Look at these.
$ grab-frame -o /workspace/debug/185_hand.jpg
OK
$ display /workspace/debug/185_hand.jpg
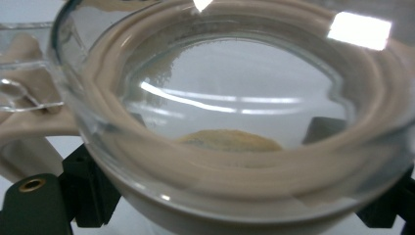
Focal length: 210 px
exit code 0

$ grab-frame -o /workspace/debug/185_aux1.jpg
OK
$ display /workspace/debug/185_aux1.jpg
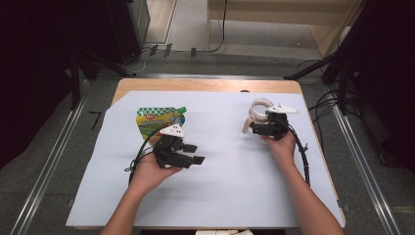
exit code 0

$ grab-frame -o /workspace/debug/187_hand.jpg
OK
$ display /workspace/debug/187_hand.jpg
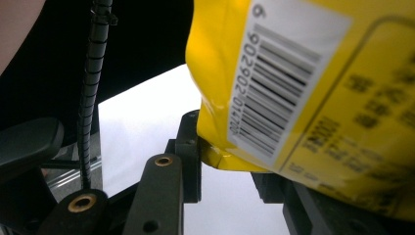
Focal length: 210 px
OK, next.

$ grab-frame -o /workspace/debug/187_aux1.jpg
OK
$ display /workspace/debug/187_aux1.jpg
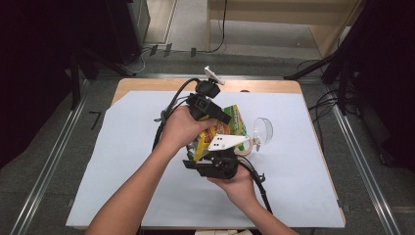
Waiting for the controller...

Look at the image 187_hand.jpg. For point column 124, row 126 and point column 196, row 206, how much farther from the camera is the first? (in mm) It's 126 mm farther away.
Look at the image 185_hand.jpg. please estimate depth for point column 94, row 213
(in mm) 69 mm, roughly.
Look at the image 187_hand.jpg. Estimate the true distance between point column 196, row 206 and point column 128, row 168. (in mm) That's roughly 115 mm.
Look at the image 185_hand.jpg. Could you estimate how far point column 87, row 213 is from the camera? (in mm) Around 70 mm.
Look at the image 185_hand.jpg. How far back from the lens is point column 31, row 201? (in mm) Somewhere near 56 mm.
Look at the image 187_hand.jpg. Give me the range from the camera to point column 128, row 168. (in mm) Somewhere near 284 mm.
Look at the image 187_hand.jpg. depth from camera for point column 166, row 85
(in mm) Close to 401 mm.
